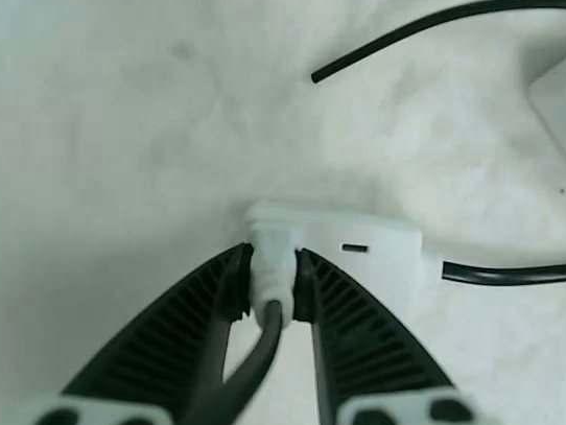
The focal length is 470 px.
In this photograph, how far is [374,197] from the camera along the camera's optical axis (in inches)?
5.48

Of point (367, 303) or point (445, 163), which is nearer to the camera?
point (367, 303)

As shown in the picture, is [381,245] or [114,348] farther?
[381,245]

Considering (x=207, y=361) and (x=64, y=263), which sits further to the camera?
(x=64, y=263)

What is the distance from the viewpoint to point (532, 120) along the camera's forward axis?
0.437 feet

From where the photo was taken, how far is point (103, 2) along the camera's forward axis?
0.132m

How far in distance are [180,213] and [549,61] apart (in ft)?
0.376

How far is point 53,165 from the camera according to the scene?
0.141 metres

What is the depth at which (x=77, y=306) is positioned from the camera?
0.492 ft

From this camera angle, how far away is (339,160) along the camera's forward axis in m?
0.138

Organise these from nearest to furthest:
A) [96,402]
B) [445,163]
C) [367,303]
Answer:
[96,402], [367,303], [445,163]

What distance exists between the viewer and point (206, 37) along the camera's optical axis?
5.20 inches

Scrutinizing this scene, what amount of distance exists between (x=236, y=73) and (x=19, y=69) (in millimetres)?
62

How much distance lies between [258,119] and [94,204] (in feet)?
0.182

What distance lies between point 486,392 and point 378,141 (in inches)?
3.38

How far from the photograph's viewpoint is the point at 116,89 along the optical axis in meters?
0.136

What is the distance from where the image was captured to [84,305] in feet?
0.491

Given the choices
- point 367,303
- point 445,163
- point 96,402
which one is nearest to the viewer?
point 96,402

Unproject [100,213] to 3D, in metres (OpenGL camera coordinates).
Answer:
(-0.055, 0.000, -0.144)

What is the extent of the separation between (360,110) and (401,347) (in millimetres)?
69

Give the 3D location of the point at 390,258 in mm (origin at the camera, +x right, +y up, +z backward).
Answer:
(32, -14, -141)

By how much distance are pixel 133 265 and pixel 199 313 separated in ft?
0.157

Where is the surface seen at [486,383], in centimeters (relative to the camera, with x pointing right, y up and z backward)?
(6.4, -5.4, -14.7)
